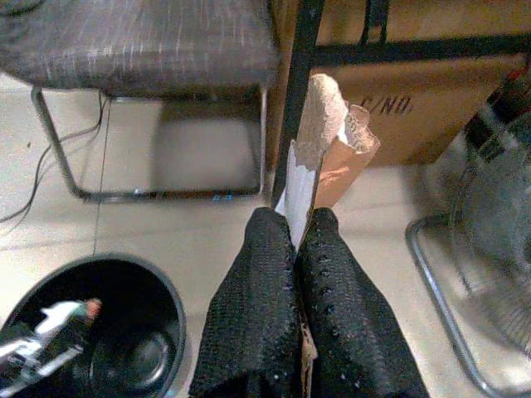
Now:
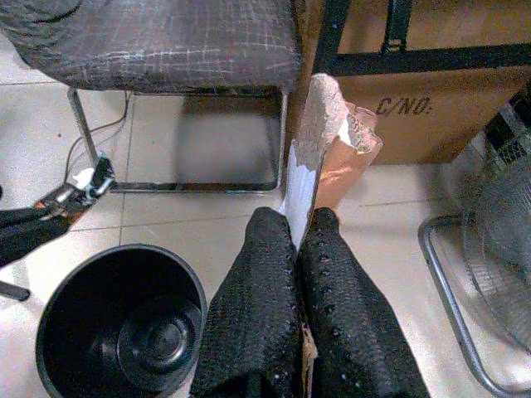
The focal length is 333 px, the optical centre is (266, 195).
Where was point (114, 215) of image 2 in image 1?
[88, 227]
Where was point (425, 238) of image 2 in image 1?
[412, 240]
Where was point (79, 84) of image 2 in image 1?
[42, 84]
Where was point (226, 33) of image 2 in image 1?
[201, 30]
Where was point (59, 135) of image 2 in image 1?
[28, 145]
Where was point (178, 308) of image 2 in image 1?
[157, 323]
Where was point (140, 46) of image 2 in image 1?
[108, 42]
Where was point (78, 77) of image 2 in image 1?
[41, 76]
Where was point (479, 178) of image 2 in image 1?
[462, 178]
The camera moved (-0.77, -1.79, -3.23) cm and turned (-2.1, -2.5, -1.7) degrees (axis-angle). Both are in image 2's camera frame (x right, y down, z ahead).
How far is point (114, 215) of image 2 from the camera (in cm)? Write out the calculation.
Match in image 1: (88, 227)
Lens distortion: small
With the camera's turn undone = (88, 227) rotated by (2.1, 2.5, 1.7) degrees = (106, 209)
Disparity in x = 106 - 114 = -8 px, too small to triangulate
Estimated depth ≈ 89.7 cm
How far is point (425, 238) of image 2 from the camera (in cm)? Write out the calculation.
Match in image 1: (412, 240)
Lens distortion: small
With the camera's turn undone = (412, 240) rotated by (2.1, 2.5, 1.7) degrees = (428, 233)
Disparity in y = 233 - 238 = -5 px, too small to triangulate
Estimated depth ≈ 87.5 cm
